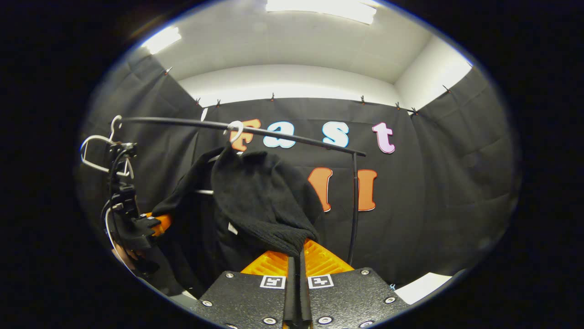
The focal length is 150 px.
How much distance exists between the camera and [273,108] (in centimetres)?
117.6

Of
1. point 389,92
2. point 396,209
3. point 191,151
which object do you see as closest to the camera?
point 396,209

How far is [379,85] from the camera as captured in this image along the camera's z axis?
5.629 feet

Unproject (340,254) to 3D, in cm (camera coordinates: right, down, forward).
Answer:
(28.8, 60.0, 71.9)

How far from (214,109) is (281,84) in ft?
3.193

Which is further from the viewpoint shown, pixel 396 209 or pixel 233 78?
pixel 233 78

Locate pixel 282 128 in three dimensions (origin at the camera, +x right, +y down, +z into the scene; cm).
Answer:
(-8.6, -35.0, 109.3)

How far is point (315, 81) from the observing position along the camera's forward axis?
1.684 m

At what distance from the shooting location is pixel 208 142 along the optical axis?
1132mm

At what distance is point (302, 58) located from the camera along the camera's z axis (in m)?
1.676

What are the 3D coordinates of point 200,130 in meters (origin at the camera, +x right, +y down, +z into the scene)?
(-0.891, -0.402, 1.152)

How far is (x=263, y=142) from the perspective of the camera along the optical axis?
1.108 metres

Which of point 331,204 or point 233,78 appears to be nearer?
point 331,204

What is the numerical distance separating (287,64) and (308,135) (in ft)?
6.103

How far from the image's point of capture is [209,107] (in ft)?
4.164

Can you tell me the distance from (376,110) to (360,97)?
23.8 centimetres

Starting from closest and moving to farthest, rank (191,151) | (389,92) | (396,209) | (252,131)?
(252,131) → (396,209) → (191,151) → (389,92)

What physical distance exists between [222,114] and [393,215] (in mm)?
1722

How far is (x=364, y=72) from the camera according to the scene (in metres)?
1.749

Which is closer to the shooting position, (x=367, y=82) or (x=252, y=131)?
(x=252, y=131)

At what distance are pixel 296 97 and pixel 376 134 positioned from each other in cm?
78.2

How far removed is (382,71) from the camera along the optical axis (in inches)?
62.88

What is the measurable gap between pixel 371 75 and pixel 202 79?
3068mm
